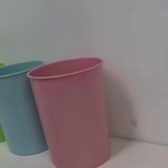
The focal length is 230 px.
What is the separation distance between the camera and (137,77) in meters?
0.554

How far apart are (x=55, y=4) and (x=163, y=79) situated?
0.315 m

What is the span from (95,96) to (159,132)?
20.1 cm

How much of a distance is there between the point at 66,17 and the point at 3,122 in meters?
0.308

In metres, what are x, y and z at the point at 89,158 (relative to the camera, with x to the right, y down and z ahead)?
(0.012, 0.161, 0.493)

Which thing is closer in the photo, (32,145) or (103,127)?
(103,127)

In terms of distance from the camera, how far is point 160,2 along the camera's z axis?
48.8 cm

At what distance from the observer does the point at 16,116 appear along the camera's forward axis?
1.843 feet

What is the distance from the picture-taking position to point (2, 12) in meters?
0.712

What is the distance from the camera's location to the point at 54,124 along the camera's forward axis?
0.476 m

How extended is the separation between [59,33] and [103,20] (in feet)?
0.422

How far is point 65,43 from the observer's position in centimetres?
62.9

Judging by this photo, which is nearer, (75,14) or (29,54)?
(75,14)

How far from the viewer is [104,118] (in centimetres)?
51.6

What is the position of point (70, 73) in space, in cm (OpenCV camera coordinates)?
(-2.4, -1.7, 43.8)

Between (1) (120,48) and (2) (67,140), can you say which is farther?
(1) (120,48)

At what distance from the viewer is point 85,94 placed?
18.12 inches
